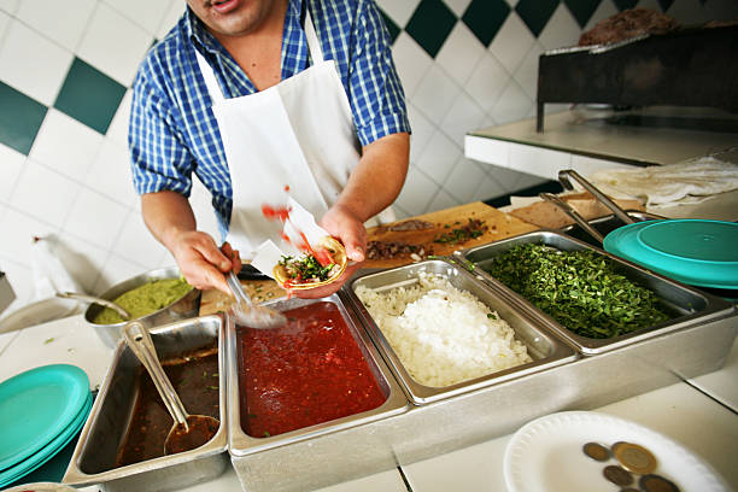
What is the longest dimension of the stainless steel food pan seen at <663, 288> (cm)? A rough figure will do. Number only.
29

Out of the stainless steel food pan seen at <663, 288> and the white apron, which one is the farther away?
white apron

